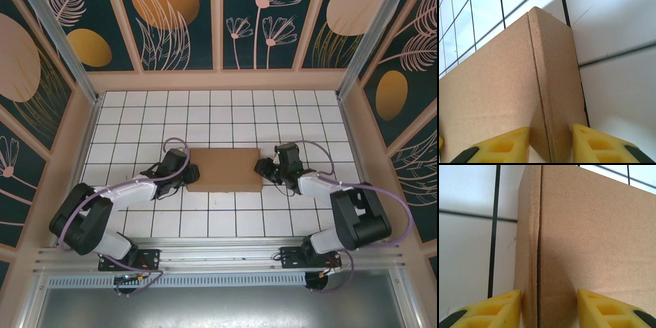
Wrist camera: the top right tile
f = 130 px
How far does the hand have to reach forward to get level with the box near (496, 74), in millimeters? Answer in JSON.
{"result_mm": 39}

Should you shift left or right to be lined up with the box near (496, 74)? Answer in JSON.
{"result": "left"}

